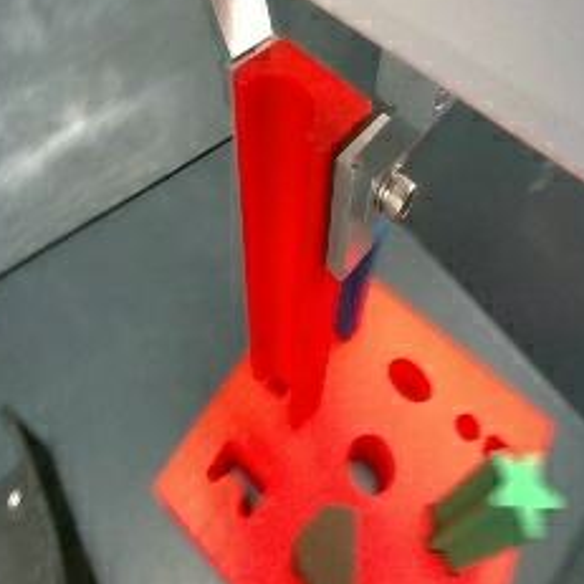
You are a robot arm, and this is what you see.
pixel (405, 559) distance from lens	11 in
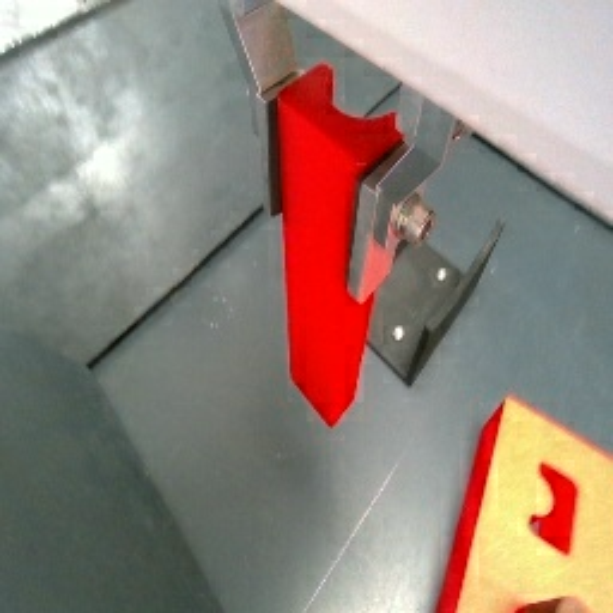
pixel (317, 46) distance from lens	17 in
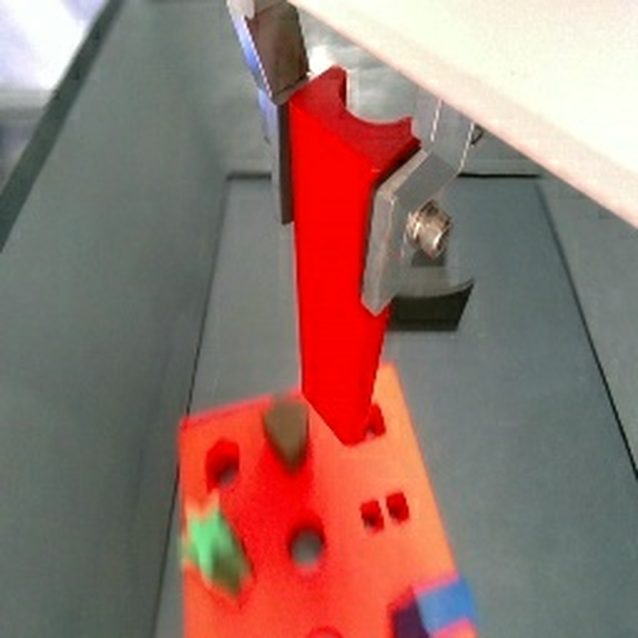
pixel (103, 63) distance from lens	19 in
